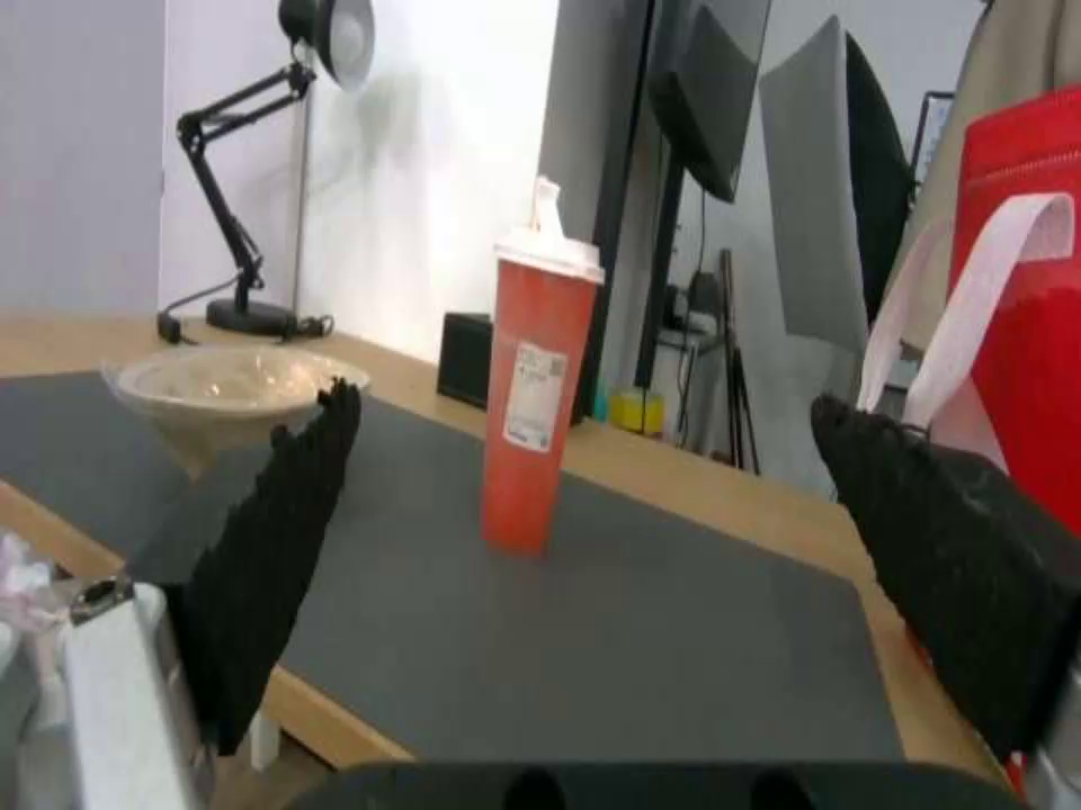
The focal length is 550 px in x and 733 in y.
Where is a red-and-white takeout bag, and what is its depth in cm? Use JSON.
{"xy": [1014, 327], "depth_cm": 25.7}
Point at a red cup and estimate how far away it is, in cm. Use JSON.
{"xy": [539, 398], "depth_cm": 41.0}
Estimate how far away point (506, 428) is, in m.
0.420
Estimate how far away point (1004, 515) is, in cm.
8.0
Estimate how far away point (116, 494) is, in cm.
42.3
